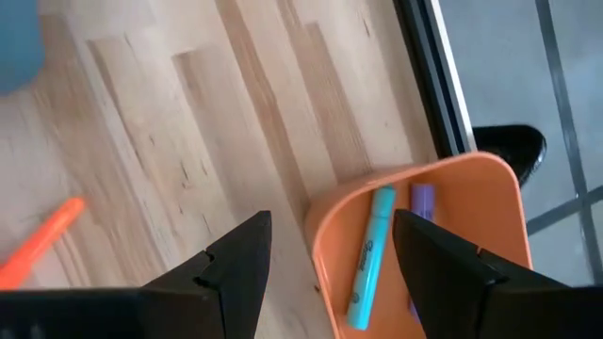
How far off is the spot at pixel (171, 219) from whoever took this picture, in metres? Depth: 0.224 metres.
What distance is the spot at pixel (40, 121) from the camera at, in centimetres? The depth is 19.9 centimetres.
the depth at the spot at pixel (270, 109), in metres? 0.237 metres or so.
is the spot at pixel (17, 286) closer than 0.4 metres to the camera Yes.
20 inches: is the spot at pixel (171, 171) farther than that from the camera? No.
